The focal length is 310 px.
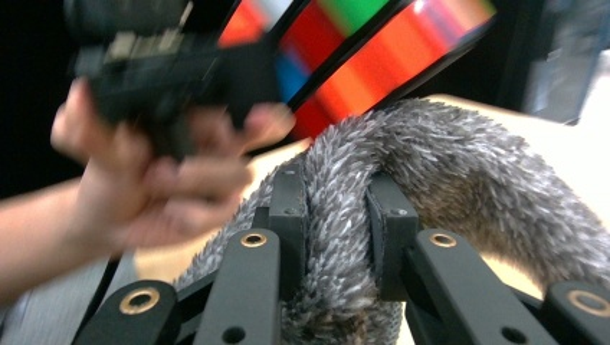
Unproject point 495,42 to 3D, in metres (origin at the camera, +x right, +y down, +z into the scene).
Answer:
(0.730, -0.496, 1.184)

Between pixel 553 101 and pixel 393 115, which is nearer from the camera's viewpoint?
pixel 393 115

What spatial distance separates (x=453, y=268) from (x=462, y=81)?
4.892 feet

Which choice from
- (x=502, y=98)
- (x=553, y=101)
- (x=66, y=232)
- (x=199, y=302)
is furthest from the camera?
(x=553, y=101)

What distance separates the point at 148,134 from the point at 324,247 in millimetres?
116

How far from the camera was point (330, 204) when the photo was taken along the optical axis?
0.282ft

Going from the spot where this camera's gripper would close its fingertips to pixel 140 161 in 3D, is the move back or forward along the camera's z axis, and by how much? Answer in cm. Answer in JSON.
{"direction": "forward", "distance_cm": 4.1}

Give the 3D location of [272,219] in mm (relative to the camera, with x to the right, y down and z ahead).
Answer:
(-8, 11, 76)

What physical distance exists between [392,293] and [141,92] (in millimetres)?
106

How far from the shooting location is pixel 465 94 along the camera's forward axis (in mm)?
1357

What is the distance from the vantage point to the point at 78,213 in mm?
188

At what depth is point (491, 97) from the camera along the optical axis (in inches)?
51.12

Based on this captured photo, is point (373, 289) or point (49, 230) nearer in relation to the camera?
point (373, 289)

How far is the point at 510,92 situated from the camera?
1258mm

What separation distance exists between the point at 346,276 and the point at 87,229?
0.186 metres

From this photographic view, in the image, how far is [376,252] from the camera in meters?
0.080

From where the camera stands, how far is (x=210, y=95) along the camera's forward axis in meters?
0.108

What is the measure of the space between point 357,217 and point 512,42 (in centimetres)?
140.7

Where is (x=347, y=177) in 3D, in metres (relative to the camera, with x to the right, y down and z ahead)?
(0.012, 0.001, 0.089)

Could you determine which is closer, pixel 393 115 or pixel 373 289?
pixel 373 289

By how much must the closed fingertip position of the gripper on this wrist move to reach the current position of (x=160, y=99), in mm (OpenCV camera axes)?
(-61, -33, 1)

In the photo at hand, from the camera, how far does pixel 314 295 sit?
0.078 m

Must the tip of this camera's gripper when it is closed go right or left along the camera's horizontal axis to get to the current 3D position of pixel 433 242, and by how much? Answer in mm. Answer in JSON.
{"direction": "right", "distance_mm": 20}

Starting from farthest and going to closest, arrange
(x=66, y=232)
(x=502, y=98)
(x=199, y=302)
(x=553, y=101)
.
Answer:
(x=553, y=101) > (x=502, y=98) > (x=66, y=232) > (x=199, y=302)

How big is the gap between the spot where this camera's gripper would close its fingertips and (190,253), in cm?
26.5

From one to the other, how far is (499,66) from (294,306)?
4.748ft

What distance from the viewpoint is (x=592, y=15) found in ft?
4.432
